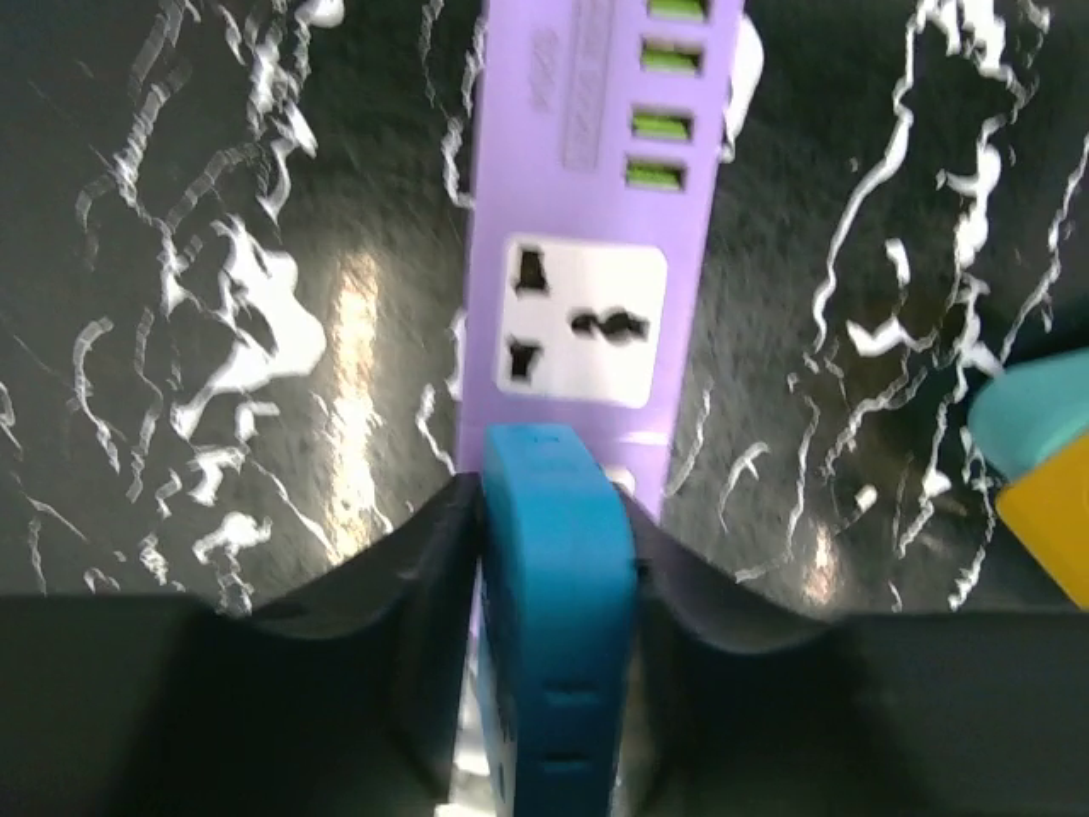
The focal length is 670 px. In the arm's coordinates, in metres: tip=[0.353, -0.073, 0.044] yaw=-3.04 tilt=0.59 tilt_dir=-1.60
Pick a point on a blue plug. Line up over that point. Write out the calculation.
Blue plug: at (553, 630)
Going straight down, the gripper lands at: (538, 500)
Gap right in the image ≈ -0.001 m
Gap up in the image ≈ 0.002 m
Image right, in the arm's axes = (cos(yaw), sin(yaw)) = (cos(-3.04), sin(-3.04)) = (-0.995, -0.101)
Image up, in the arm's axes = (-sin(yaw), cos(yaw)) = (0.101, -0.995)
Move = gap right × image right + gap up × image up = -0.001 × (-0.995, -0.101) + 0.002 × (0.101, -0.995) = (0.001, -0.002) m
Goal = tip + move = (0.353, -0.073) + (0.001, -0.002) = (0.354, -0.075) m
Length of the move = √(0.001² + (-0.002)²) = 0.002 m
Lined up to begin with (within 0.02 m)? 0.002 < 0.02, so yes
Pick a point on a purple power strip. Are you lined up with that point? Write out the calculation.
Purple power strip: at (589, 256)
Going straight down, the gripper lands at: (538, 500)
Gap right in the image ≈ 0.010 m
Gap up in the image ≈ 0.054 m
Image right, in the arm's axes = (cos(yaw), sin(yaw)) = (cos(-3.04), sin(-3.04)) = (-0.995, -0.101)
Image up, in the arm's axes = (-sin(yaw), cos(yaw)) = (0.101, -0.995)
Move = gap right × image right + gap up × image up = 0.010 × (-0.995, -0.101) + 0.054 × (0.101, -0.995) = (-0.004, -0.055) m
Goal = tip + move = (0.353, -0.073) + (-0.004, -0.055) = (0.349, -0.128) m
Length of the move = √((-0.004)² + (-0.055)²) = 0.055 m
Lined up (within 0.02 m)? 0.055 ≥ 0.02, so no
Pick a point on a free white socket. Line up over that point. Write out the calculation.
Free white socket: at (584, 324)
Going straight down, the gripper lands at: (538, 500)
Gap right in the image ≈ 0.009 m
Gap up in the image ≈ 0.040 m
Image right, in the arm's axes = (cos(yaw), sin(yaw)) = (cos(-3.04), sin(-3.04)) = (-0.995, -0.101)
Image up, in the arm's axes = (-sin(yaw), cos(yaw)) = (0.101, -0.995)
Move = gap right × image right + gap up × image up = 0.009 × (-0.995, -0.101) + 0.040 × (0.101, -0.995) = (-0.005, -0.041) m
Goal = tip + move = (0.353, -0.073) + (-0.005, -0.041) = (0.348, -0.114) m
Length of the move = √((-0.005)² + (-0.041)²) = 0.041 m
Lined up to begin with (within 0.02 m)? 0.041 ≥ 0.02, so no
